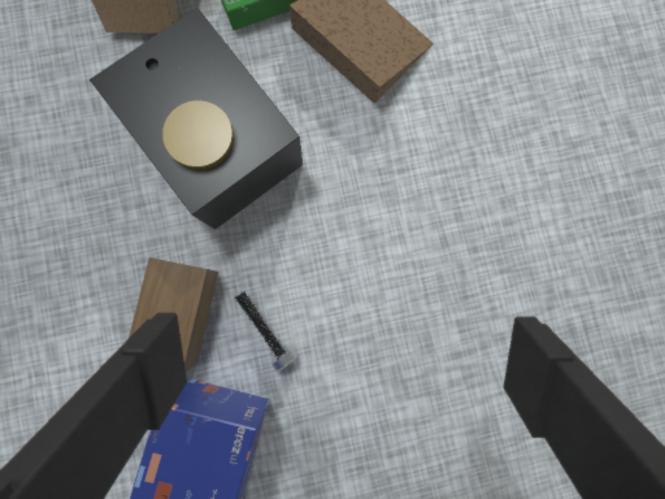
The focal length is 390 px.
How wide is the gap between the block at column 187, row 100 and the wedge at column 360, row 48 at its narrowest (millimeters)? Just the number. 62
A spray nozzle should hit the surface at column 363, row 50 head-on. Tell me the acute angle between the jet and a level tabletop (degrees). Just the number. 70
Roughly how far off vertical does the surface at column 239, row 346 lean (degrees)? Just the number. 90
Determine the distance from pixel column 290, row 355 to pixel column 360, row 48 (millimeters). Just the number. 234
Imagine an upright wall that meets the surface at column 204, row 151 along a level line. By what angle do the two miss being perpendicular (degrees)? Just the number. 0
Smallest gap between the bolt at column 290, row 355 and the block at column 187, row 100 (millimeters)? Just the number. 53
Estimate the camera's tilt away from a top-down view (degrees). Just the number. 7
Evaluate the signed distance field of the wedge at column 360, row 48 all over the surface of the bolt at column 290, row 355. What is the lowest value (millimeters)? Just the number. 179
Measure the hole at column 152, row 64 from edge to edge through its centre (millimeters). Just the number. 8
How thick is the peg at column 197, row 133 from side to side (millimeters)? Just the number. 42
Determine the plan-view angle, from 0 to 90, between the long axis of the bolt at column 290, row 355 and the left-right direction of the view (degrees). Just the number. 54
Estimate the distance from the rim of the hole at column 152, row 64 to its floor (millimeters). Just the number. 5
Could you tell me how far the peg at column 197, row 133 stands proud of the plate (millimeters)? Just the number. 7
